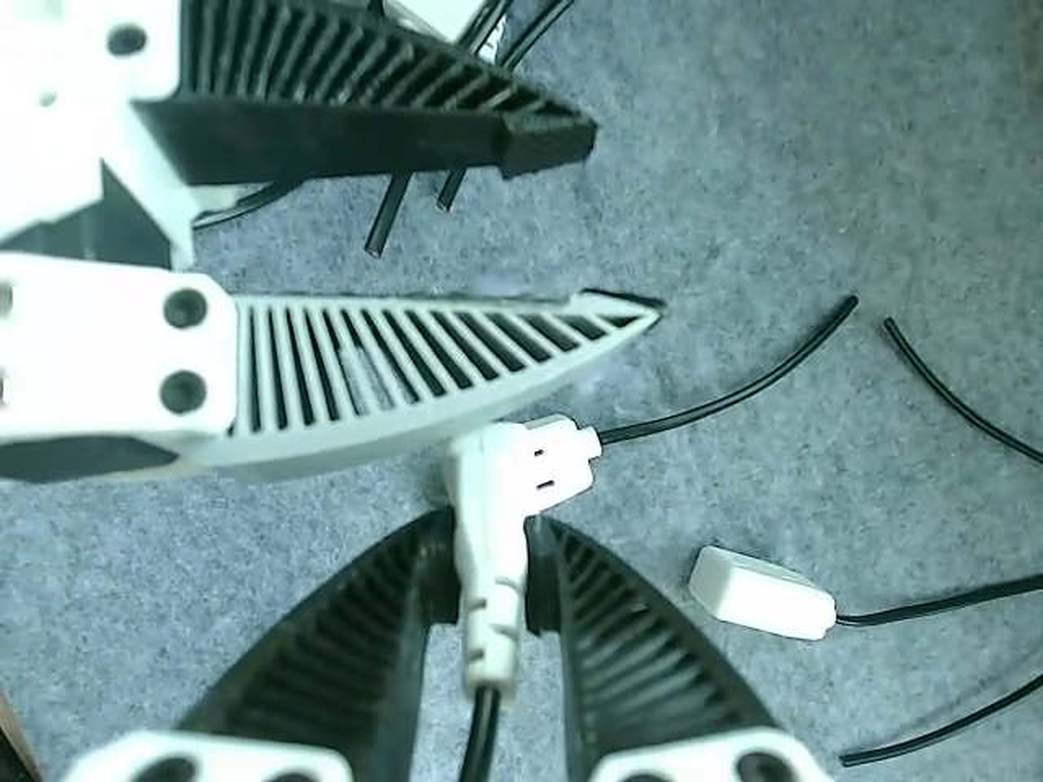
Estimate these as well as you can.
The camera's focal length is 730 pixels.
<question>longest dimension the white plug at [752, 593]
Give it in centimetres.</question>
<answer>5.6</answer>
